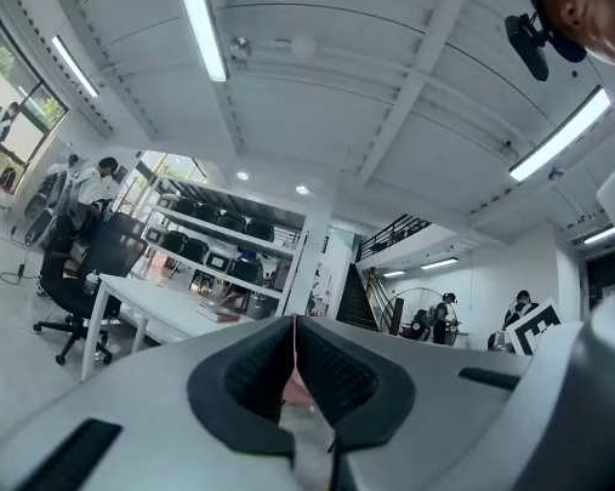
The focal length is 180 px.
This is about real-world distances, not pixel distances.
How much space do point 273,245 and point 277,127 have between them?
1.659m

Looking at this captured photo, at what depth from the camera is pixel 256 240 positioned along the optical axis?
182.1 cm

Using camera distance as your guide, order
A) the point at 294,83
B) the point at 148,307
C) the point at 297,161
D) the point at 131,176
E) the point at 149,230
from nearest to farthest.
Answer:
1. the point at 148,307
2. the point at 294,83
3. the point at 149,230
4. the point at 297,161
5. the point at 131,176

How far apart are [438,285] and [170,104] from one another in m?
7.233

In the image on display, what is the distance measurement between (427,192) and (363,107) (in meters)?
1.727

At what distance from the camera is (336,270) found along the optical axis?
14.932ft

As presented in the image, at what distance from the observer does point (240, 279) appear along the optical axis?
73.13 inches

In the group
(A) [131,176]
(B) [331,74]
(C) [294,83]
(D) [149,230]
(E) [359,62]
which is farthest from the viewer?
(A) [131,176]

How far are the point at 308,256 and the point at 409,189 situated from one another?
6.347ft

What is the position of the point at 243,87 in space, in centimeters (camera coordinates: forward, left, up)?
(163.7, 74.5, 185.2)

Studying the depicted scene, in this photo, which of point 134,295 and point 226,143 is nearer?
point 134,295

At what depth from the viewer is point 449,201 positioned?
258.5 cm

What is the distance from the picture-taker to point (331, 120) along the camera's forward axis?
74.80 inches

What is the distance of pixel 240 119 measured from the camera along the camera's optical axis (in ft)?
7.053

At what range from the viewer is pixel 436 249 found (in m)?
3.990

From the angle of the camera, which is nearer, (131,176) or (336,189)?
(336,189)

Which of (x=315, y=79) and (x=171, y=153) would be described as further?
(x=171, y=153)

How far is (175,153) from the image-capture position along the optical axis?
2777mm

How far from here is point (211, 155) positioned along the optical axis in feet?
9.008

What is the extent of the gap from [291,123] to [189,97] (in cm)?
155.9

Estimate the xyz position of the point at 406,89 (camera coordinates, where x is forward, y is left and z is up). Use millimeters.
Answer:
(1222, -935, 1395)

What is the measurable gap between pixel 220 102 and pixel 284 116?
83.6cm

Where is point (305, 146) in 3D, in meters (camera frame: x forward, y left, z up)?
(2.425, 0.024, 1.435)
